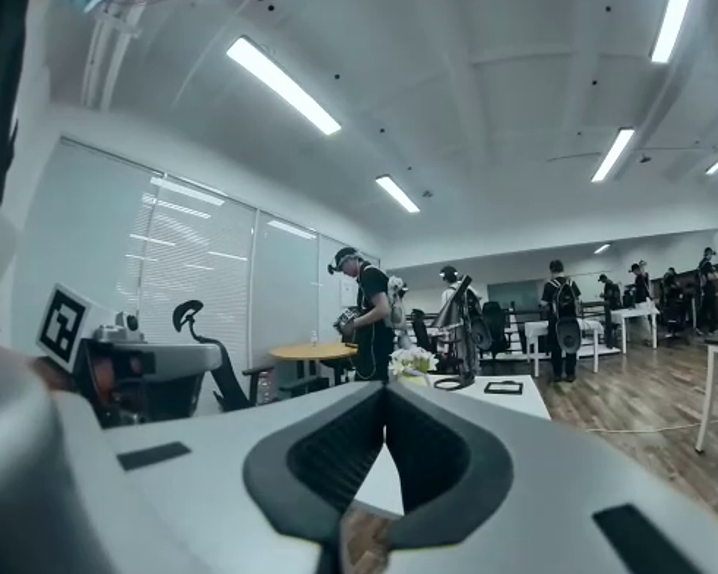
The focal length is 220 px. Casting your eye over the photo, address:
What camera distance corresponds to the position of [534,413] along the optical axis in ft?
1.676

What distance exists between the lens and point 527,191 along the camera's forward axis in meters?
3.564

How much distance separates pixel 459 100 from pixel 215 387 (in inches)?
175.80

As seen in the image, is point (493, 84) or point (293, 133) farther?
point (293, 133)

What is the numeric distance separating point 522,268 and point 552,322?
325.7 centimetres

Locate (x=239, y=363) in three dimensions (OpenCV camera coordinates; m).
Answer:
(-1.329, 0.840, 2.281)

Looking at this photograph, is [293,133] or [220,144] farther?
[293,133]

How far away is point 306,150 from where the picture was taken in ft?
10.238

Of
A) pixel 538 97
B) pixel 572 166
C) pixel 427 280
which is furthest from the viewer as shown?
pixel 427 280

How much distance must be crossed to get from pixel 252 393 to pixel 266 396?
93.1 cm

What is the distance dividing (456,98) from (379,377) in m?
3.336

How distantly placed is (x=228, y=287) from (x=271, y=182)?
155.4 cm

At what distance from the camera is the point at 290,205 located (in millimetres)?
3081

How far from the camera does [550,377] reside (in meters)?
2.343

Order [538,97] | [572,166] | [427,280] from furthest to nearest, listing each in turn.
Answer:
[427,280]
[572,166]
[538,97]

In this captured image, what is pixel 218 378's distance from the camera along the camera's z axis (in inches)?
42.22

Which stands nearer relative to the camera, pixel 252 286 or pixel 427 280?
pixel 252 286

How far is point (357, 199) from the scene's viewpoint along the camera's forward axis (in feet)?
14.085

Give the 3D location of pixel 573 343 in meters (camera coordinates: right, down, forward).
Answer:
(2.530, 0.716, 1.880)

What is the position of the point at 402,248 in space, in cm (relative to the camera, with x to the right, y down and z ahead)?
(102.2, -91.5, 506.8)

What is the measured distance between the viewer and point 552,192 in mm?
3275

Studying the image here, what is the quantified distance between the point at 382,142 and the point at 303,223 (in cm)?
178.6

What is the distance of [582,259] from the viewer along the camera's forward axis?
12.207ft
